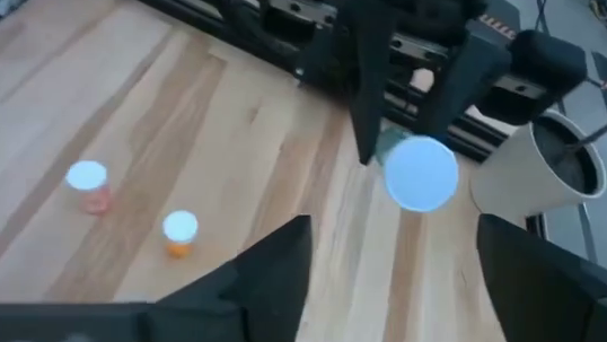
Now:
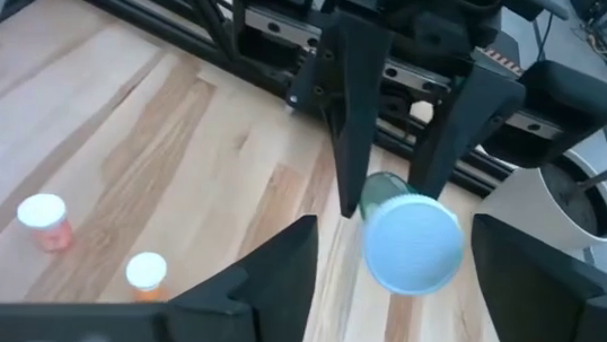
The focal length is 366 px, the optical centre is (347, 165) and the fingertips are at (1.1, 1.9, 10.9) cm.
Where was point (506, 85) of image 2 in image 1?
[494, 52]
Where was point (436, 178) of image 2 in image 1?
[436, 133]
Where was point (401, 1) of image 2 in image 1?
out of view
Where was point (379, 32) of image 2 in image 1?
[387, 9]
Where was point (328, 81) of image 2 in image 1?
[344, 54]
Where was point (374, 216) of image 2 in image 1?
[389, 156]
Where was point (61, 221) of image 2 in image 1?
[101, 186]
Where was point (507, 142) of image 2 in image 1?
[498, 103]
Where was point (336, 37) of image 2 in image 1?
[350, 15]
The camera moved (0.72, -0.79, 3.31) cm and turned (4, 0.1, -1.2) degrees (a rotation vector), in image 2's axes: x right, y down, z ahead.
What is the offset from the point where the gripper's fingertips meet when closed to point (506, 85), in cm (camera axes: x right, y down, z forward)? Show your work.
Same point in image 1: (494, 52)
Lens distortion: small
With the camera's turn undone = (494, 52) rotated by (-4, -0.1, 1.2) degrees = (493, 83)
Parallax in x = 493 - 506 = -13 px
Pixels from centre = 493 - 347 = 146 px
Depth = (focal length * move right - pixels from centre * move ahead) / parallax = (366 * 0.72 - 146 * 3.31) / (-13) = (263.52 - 483.26) / (-13) = -219.74 / (-13) = 16.9 cm
Right of the camera = (x - centre x) * depth / focal length = (506 - 347) * 16.9 / 366 = 7.3 cm
Down from the camera = (y - centre y) * depth / focal length = (85 - 165) * 16.9 / 366 = -3.7 cm
Offset = (right, down, depth) - fingertips = (7.3, -3.7, 16.9) - (1.1, 1.9, 10.9) = (6.2, -5.6, 6.0) cm
Between the fingers? no
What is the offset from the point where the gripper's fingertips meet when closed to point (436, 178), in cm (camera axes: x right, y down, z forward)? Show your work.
Same point in image 1: (436, 133)
Lens distortion: small
With the camera's turn undone = (436, 133) rotated by (-4, -0.1, 1.2) degrees = (435, 160)
Parallax in y = 160 - 178 = -18 px
Pixels from centre = 160 - 165 = -5 px
Depth = (focal length * move down - pixels from centre * move ahead) / parallax = (366 * (-0.79) - (-5) * 3.31) / (-18) = (-289.14 - (-16.55)) / (-18) = -272.59 / (-18) = 15.1 cm
Right of the camera = (x - centre x) * depth / focal length = (436 - 347) * 15.1 / 366 = 3.7 cm
Down from the camera = (y - centre y) * depth / focal length = (178 - 165) * 15.1 / 366 = 0.5 cm
Offset = (right, down, depth) - fingertips = (3.7, 0.5, 15.1) - (1.1, 1.9, 10.9) = (2.6, -1.4, 4.2) cm
Between the fingers? no
